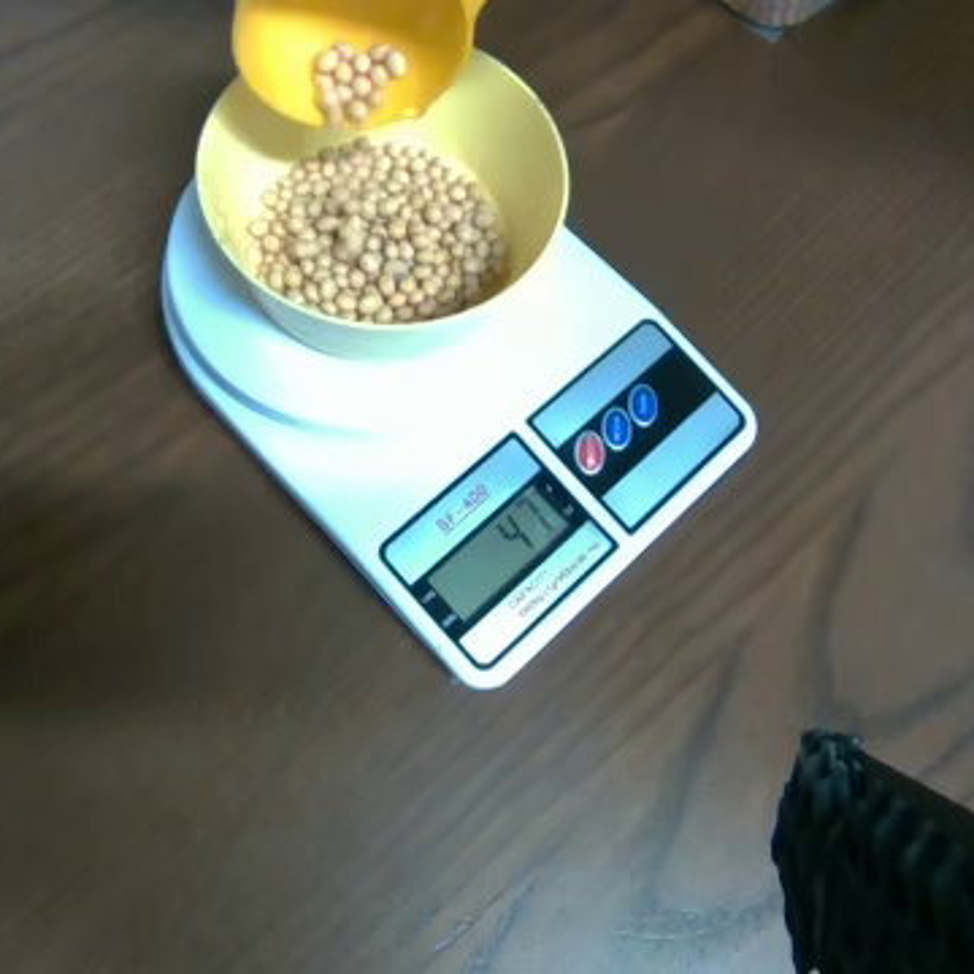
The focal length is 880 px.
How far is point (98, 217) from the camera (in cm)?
36.7
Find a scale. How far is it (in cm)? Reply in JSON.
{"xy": [493, 464], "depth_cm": 31.1}
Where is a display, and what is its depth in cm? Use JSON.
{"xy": [488, 564], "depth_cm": 30.1}
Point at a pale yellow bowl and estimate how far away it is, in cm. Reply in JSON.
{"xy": [488, 125], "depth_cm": 30.8}
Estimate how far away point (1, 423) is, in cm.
33.2
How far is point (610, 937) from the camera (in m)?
0.277
